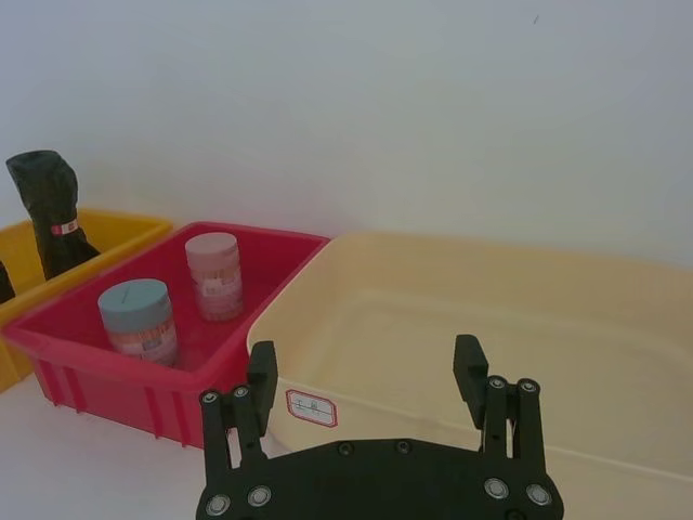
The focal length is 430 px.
**With the gripper opened to 60 millimetres, will the pink-lidded jar at (212,251) fit between the fingers?**
yep

**What length does the pink-lidded jar at (212,251) have (mm)?**
89 millimetres

**Length of the straight line joining the pink-lidded jar at (212,251) and the yellow bin at (119,230) (mm)?**
200 millimetres

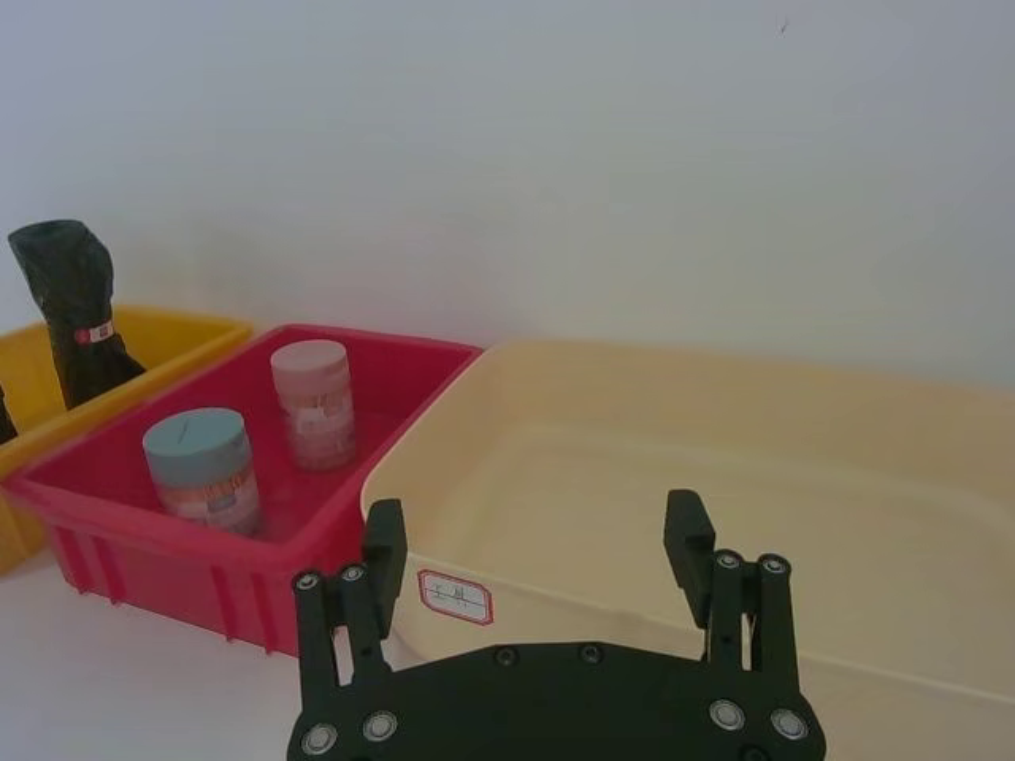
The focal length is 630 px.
**Length of the straight line joining the garbage bag at (65,262) and the pink-lidded jar at (308,368) (mm)?**
173 millimetres

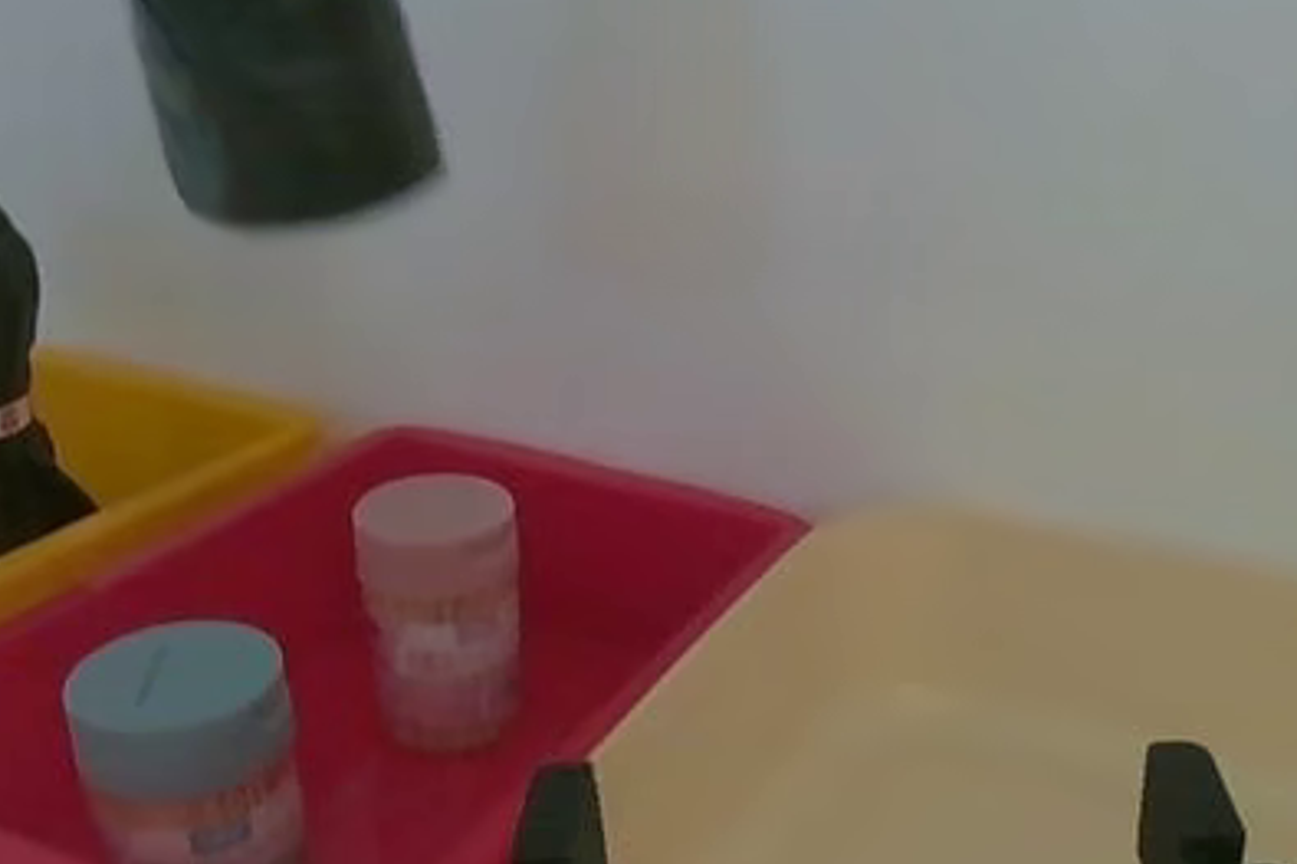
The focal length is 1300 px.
**Length of the straight line joining the pink-lidded jar at (438,556) and the yellow bin at (162,448) (mm)?**
203 millimetres

